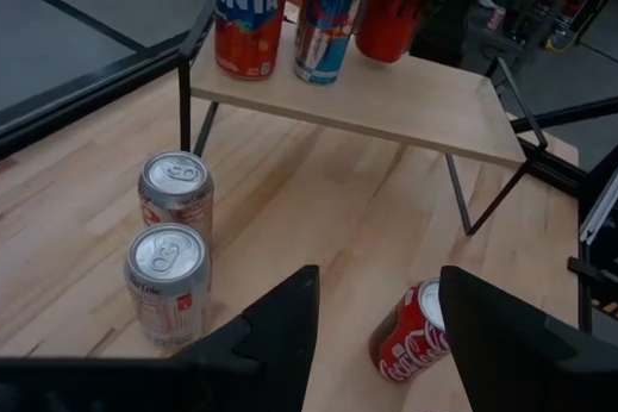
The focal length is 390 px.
1. So how far away from us is the red can near (411, 331) in this picture (centimetres)? No need to be exact.
About 34 cm.
2. Estimate the left/right move needed to align the gripper with the red can near (411, 331). In centimetres, please. No need to be exact.
Right: 5 cm.
3. Which way in the onboard image, up or down, gets the tool pointing at the red can near (411, 331)?
Down.
